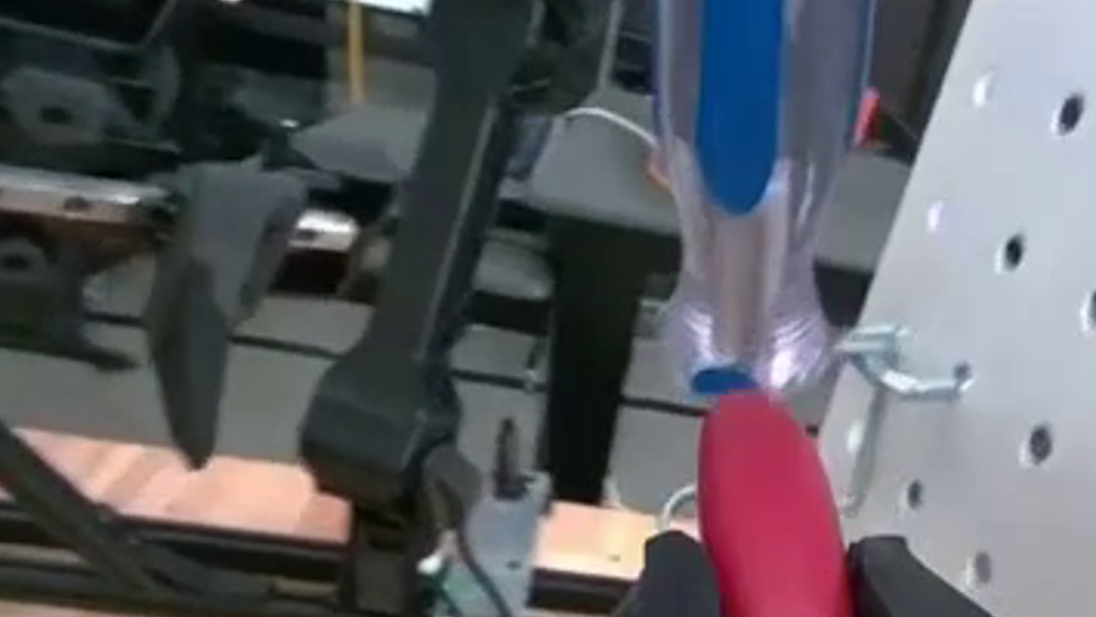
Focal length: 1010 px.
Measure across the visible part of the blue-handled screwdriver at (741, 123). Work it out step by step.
Actual size ~ 2.7 cm
Opposite edges: (659, 123), (853, 123)
Size in the image = 853 - 659 = 194 px
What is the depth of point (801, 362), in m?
0.172
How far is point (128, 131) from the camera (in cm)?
25.3
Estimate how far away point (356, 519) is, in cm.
58.4
